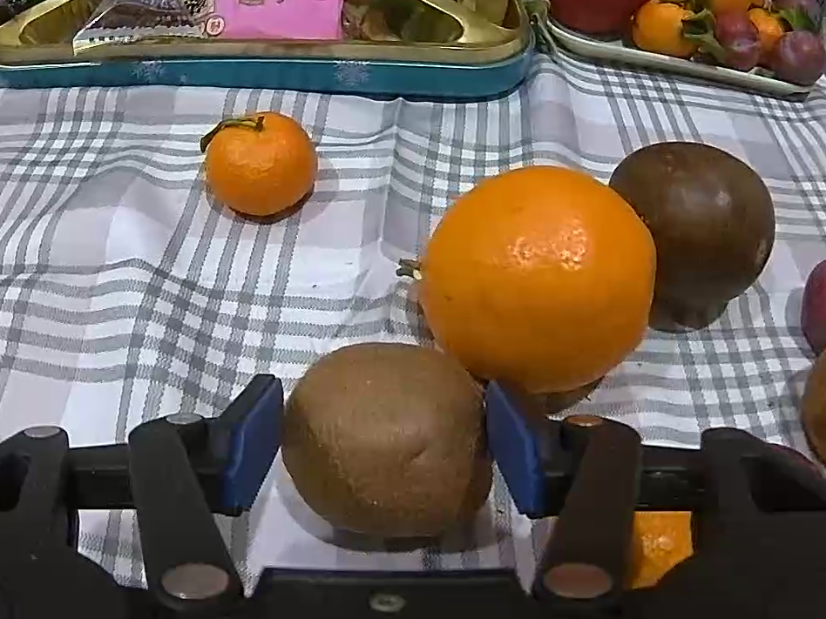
If the robot clears objects from left to right in the image, which does it pick first, the big orange located at (538, 277) or the dark brown round fruit located at (700, 229)?
Answer:
The big orange.
If a scanner read the photo column by column starting from the left, which would it reach first: the small mandarin located at (261, 164) or the dark brown round fruit located at (700, 229)?
Answer:
The small mandarin.
If the photo is revealed on screen with a downward wipe, which of the brown kiwi or the big orange located at (538, 277) shows up first?
Answer:
The big orange.
If a gradient fades the image to black at its top edge, which of the small mandarin located at (261, 164) or the big orange located at (538, 277) would be dimmed more?
Answer:
The small mandarin.
To approach the small mandarin located at (261, 164) from the side facing the brown kiwi, do I come in from the left or right, in the camera view?
Answer:
Right.
